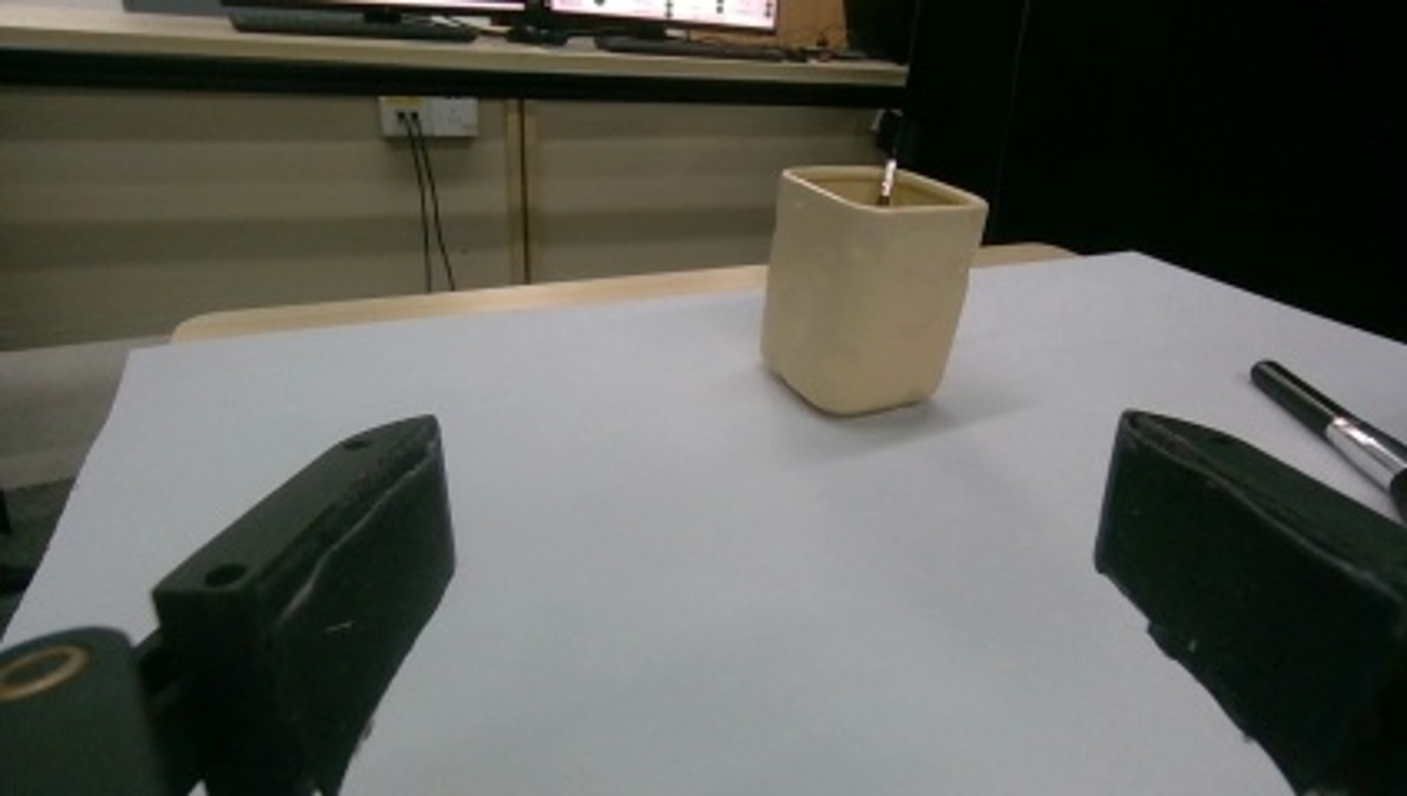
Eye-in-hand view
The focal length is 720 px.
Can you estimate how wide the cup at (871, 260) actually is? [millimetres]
97 millimetres.
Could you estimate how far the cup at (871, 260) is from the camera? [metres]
0.319 metres.
